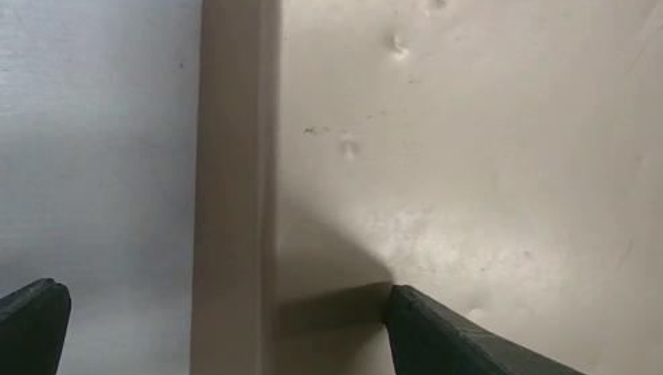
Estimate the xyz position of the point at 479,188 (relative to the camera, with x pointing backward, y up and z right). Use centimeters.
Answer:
(-15.4, -0.1, 3.7)

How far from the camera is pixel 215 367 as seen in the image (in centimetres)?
19.9

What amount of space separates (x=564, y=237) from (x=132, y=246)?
137mm

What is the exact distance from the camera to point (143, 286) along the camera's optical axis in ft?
0.668

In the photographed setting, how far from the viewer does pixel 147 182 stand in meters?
0.201

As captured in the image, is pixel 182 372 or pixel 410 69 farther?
pixel 182 372

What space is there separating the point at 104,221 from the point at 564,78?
145 millimetres

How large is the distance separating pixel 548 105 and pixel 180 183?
122mm

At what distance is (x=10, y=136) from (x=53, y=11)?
4.2 cm

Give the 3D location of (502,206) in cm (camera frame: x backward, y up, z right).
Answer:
(-15.7, -0.5, 4.3)

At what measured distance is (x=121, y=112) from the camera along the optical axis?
19.2 centimetres

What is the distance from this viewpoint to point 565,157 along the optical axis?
161 mm

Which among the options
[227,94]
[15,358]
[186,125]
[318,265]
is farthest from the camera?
[186,125]

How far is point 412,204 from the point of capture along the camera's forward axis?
0.149 metres

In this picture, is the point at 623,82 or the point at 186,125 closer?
the point at 623,82

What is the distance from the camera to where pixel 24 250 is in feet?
0.573

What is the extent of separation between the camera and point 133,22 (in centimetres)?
19.3

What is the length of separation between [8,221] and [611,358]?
0.183 meters

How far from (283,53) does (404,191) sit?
4.5cm

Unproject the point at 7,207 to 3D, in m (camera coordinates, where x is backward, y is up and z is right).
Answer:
(-0.170, -0.006, -0.102)

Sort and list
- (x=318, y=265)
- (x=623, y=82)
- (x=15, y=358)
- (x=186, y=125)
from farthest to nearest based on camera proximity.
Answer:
(x=186, y=125), (x=623, y=82), (x=318, y=265), (x=15, y=358)

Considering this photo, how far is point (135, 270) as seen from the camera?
201 mm

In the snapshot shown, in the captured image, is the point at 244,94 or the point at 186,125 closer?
the point at 244,94
